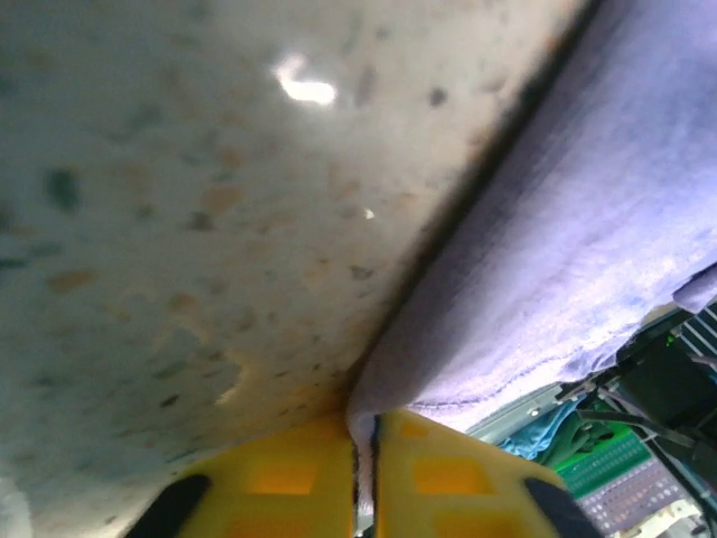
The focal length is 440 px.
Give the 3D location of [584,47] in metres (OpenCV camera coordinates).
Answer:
(0.019, -0.018, 0.036)

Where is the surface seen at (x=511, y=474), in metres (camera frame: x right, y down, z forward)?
(0.022, 0.030, 0.063)

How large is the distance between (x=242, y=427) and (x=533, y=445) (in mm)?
730

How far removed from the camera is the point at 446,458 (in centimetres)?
6.9

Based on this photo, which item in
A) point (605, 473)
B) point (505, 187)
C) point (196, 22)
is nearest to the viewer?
point (196, 22)

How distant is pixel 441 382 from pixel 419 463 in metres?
0.02

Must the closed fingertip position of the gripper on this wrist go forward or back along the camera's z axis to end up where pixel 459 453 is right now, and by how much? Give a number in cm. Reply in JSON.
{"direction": "back", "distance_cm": 2.4}

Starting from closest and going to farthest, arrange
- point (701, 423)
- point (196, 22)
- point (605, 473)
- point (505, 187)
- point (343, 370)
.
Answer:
1. point (196, 22)
2. point (505, 187)
3. point (343, 370)
4. point (701, 423)
5. point (605, 473)

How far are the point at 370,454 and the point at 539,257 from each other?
4.8 centimetres

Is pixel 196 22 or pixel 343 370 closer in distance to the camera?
pixel 196 22

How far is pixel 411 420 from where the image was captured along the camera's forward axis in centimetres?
8.1

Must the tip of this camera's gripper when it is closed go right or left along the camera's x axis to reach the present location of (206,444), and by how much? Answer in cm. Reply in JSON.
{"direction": "left", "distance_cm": 2.4}

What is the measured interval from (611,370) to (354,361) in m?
0.42

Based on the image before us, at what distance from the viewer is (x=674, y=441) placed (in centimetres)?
36.5

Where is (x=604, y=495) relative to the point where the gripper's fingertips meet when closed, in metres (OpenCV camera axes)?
(0.503, 0.432, 0.791)

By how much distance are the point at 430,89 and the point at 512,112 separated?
11 millimetres

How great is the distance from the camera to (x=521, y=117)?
0.130 ft

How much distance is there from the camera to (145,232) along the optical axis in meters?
0.03

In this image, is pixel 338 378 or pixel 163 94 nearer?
pixel 163 94

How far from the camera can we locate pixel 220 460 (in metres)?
0.07

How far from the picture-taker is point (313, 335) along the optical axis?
53 millimetres

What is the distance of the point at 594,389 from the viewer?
411 mm

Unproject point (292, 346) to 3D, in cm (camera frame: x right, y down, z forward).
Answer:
(-0.8, 1.0, 5.3)

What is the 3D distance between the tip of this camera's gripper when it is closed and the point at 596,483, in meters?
0.89

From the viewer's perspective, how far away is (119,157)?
0.93 inches

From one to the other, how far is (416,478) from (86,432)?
0.05 m

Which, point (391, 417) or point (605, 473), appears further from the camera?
point (605, 473)
